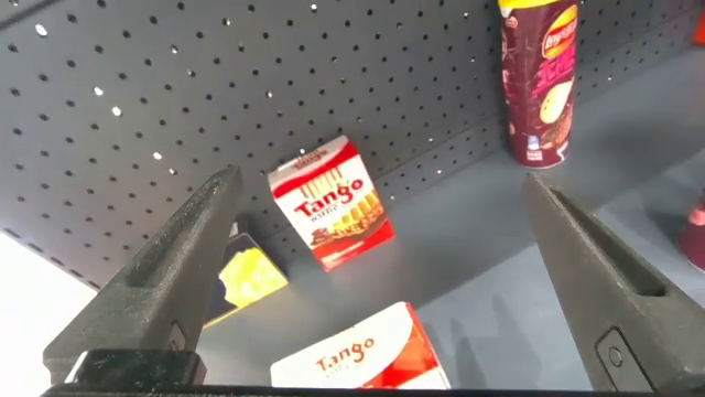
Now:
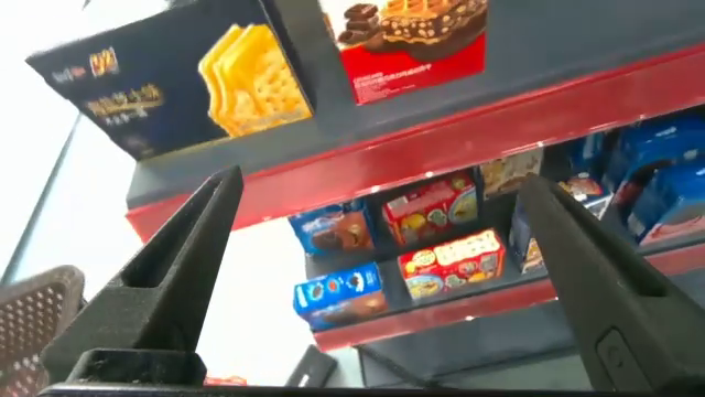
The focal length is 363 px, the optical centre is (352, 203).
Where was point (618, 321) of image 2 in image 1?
on the gripper
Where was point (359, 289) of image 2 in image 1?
out of view
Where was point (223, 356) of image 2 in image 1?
out of view
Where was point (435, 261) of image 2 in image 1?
out of view
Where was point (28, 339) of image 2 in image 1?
out of view
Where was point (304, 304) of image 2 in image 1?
out of view
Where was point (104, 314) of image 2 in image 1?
on the gripper
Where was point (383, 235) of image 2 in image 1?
out of view
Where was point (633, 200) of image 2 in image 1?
hidden
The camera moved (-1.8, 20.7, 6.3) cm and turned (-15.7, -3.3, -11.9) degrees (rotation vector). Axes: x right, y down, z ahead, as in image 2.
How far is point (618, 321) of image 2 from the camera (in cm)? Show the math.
Match in image 1: it moves with the camera, so can't triangulate
Depth ~ 7.3 cm
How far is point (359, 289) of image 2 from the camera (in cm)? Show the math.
Match in image 1: out of view, so can't triangulate
Depth ~ 54.3 cm
